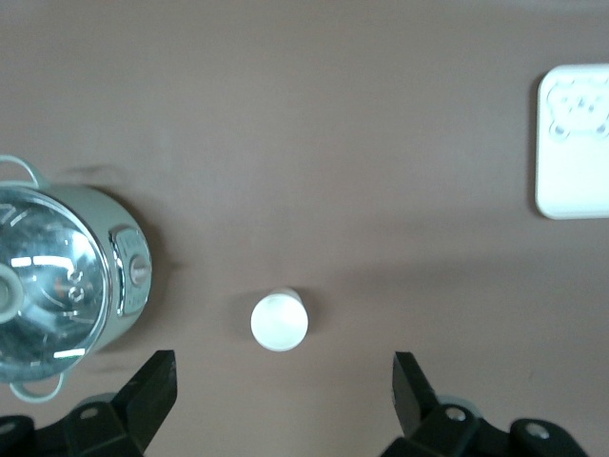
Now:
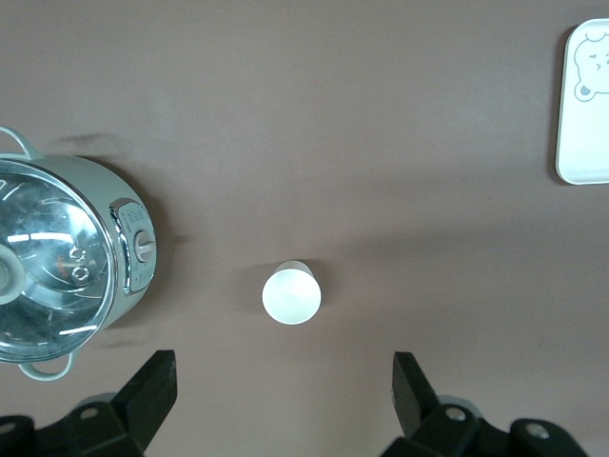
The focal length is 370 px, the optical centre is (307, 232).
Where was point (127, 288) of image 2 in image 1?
[120, 310]
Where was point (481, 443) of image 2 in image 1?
on the gripper
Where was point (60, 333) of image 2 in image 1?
[54, 355]
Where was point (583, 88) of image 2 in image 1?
[558, 127]
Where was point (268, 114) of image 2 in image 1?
[262, 149]
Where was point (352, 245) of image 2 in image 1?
[341, 273]
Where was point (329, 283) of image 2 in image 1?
[317, 311]
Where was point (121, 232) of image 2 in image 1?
[118, 257]
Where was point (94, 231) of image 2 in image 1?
[93, 256]
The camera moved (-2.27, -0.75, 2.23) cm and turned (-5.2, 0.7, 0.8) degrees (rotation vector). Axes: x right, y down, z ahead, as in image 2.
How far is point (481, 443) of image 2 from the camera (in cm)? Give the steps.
In image 1: it moves with the camera, so can't triangulate
Estimated depth ~ 9.8 cm
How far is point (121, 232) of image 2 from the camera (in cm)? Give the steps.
In image 1: (118, 257)
Lens distortion: small
Without the rotation = (118, 257) rotated by (5.2, -0.7, -0.8) degrees = (113, 226)
Disparity in x = 113 - 121 = -8 px, too small to triangulate
Estimated depth ~ 43.3 cm
